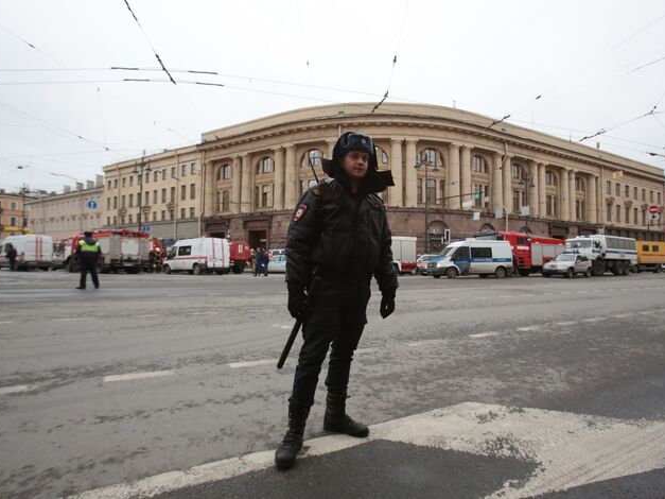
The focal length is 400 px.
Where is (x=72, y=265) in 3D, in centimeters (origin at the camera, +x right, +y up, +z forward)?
(-1779, -112, 2717)

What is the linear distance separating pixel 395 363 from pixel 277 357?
4.13ft

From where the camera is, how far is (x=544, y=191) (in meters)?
50.3

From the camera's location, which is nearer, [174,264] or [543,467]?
[543,467]

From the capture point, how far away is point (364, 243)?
2.39 metres

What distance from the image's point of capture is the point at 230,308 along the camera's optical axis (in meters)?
7.96

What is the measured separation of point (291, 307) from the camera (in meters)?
2.31

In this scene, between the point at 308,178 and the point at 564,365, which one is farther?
the point at 308,178

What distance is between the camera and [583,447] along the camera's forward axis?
2354mm

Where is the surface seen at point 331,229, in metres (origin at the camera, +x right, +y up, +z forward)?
(-0.01, 0.12, 2.35)

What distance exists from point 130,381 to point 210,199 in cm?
4844

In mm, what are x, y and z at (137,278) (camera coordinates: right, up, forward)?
(-9539, -1423, 19424)

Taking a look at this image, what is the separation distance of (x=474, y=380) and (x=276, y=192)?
4161 centimetres

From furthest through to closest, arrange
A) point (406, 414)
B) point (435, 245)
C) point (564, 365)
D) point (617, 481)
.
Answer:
point (435, 245), point (564, 365), point (406, 414), point (617, 481)

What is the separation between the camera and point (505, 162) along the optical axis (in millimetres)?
45974

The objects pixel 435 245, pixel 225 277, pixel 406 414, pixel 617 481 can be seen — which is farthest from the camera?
pixel 435 245

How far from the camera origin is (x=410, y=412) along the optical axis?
2.86 meters

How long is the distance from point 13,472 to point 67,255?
34940 mm

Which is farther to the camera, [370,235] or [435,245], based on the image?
[435,245]

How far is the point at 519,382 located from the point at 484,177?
45925mm

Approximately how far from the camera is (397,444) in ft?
7.71

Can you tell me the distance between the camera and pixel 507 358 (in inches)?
178

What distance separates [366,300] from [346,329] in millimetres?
220
